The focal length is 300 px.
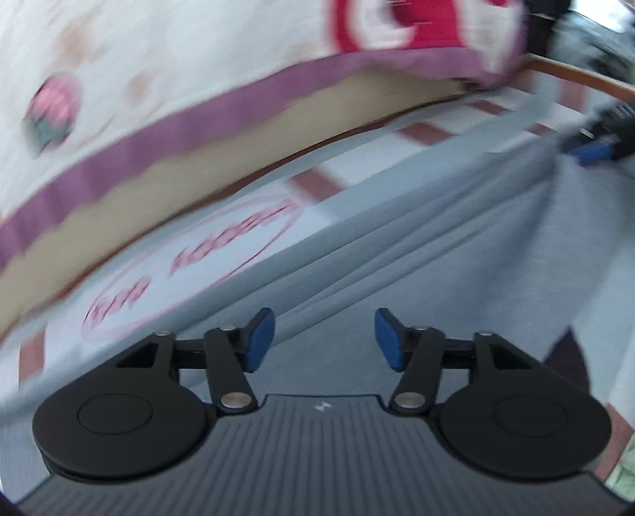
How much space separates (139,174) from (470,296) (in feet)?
1.136

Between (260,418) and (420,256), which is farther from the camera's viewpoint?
(420,256)

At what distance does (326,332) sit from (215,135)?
0.765 feet

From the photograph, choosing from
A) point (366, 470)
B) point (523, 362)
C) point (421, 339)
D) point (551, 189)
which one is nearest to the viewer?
point (366, 470)

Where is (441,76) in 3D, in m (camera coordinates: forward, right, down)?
(0.324, 0.160, -0.236)

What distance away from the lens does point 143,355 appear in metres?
0.083

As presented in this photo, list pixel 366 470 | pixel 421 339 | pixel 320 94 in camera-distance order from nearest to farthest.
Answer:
1. pixel 366 470
2. pixel 421 339
3. pixel 320 94

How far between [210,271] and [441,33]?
1.326 feet

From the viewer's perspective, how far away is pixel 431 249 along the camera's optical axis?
24.3cm

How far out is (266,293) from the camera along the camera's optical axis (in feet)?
0.745

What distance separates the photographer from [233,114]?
28.4 centimetres

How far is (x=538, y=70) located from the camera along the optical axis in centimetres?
42.7

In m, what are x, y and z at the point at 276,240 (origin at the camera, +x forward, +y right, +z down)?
(0.286, -0.042, -0.014)

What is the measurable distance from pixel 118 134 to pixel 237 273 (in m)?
0.200

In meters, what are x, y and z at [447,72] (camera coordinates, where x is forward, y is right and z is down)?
(0.319, 0.168, -0.242)

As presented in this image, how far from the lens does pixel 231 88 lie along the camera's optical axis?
26.8 cm

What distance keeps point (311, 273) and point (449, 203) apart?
0.155 m

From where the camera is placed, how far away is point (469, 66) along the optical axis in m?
0.311

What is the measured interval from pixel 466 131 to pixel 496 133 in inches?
2.07

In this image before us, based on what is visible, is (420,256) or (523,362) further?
(420,256)

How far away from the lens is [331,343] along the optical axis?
20.2 cm

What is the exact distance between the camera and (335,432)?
0.176 feet

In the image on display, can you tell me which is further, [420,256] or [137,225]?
[137,225]
